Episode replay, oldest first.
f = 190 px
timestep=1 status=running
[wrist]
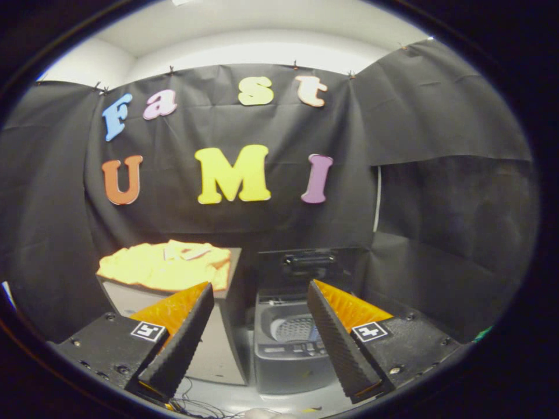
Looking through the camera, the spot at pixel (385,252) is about 90.4 cm away.
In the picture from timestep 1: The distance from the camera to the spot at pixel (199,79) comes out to 77.2 cm.
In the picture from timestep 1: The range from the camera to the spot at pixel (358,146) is 95.6 cm.
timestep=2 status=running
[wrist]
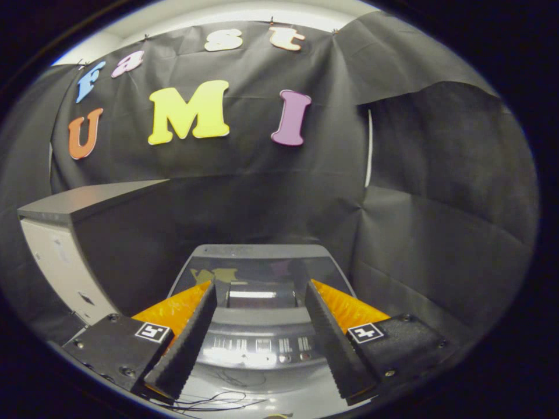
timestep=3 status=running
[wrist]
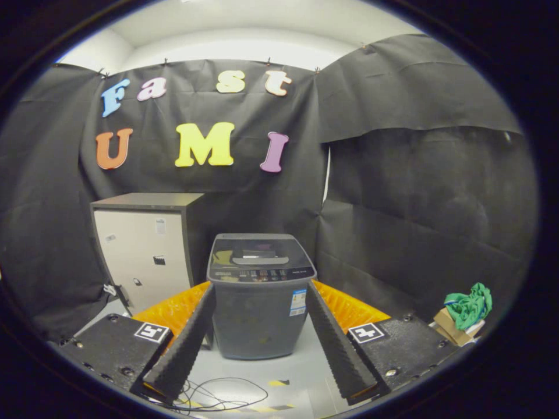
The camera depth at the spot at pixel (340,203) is 111.0 cm.
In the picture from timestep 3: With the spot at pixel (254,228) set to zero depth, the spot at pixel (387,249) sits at -36.8 cm.
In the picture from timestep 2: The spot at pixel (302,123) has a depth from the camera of 66.1 cm.
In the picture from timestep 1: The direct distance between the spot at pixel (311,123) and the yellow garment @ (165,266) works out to 98.0 cm.
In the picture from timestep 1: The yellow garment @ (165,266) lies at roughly 35.5 cm from the camera.
